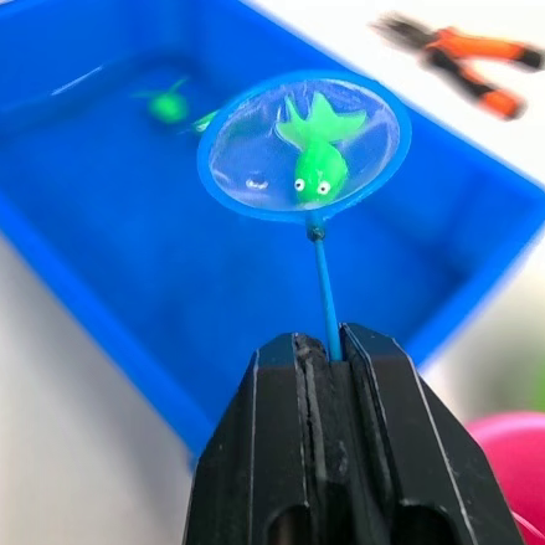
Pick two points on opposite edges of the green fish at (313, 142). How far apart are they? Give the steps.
Physical size ≈ 3.9 cm
Opposite edges: (296, 196), (328, 100)
Apparent size = √((328 − 296)² + (196 − 100)²) = 101 px
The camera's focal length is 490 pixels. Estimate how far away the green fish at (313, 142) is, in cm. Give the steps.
Distance = focal length × physical size / apparent size = 490 × 3.9 / 101 = 18.9 cm
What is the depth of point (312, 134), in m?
0.179
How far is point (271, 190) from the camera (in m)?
0.177
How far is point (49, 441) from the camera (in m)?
0.227
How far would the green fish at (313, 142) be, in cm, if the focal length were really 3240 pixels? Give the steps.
Distance = focal length × physical size / apparent size = 3240 × 3.9 / 101 = 125.1 cm
